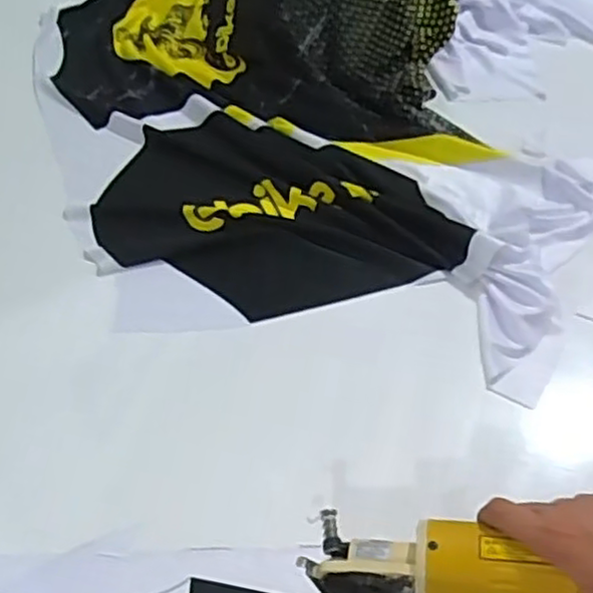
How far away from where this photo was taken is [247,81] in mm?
1068

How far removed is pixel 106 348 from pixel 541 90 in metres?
0.703

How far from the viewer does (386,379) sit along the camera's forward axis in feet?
2.200

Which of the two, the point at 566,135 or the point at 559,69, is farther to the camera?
the point at 559,69

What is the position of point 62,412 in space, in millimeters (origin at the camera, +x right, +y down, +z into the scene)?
(-228, 114, 695)

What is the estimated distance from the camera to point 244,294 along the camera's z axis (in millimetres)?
767

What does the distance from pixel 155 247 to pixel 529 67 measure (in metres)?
0.625

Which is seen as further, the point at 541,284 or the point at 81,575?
the point at 541,284

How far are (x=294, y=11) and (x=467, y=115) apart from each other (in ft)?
0.913

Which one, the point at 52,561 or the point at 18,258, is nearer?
the point at 52,561

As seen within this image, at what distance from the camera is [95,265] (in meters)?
0.808

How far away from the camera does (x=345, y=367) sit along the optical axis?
2.231 feet

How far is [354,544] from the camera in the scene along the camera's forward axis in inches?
19.74

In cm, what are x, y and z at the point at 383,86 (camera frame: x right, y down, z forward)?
(11.8, -28.0, 97.7)

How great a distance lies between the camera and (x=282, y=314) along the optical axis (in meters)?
0.749

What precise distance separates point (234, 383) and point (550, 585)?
345 mm

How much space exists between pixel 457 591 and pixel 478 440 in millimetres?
191

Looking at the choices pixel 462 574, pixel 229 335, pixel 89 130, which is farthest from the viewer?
pixel 89 130

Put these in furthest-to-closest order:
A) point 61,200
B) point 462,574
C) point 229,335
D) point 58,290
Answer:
1. point 61,200
2. point 58,290
3. point 229,335
4. point 462,574

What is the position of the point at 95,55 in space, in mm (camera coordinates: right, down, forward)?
(-306, -365, 1127)

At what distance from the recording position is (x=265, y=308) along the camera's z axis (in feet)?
2.475

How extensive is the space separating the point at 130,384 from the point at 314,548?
0.251m

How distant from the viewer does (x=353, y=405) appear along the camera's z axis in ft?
2.151
